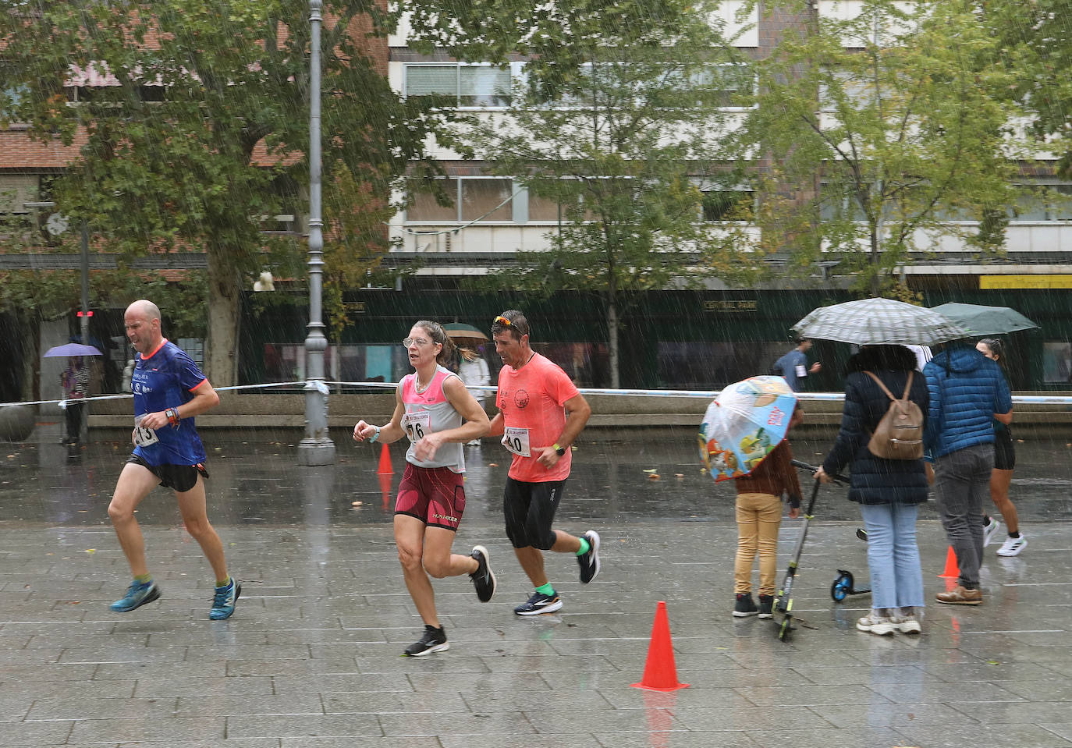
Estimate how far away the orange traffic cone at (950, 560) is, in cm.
790.2
